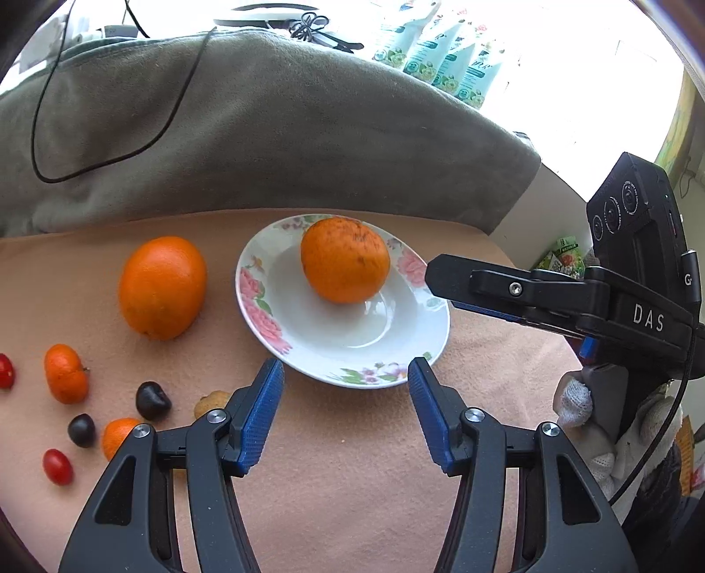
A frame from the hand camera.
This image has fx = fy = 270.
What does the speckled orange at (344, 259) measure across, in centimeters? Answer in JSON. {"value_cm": 7.4}
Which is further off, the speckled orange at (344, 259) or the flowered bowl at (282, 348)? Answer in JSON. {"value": "speckled orange"}
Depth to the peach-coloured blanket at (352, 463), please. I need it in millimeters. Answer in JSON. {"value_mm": 149}
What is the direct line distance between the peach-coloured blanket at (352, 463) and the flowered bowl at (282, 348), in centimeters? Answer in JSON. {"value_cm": 8.7}
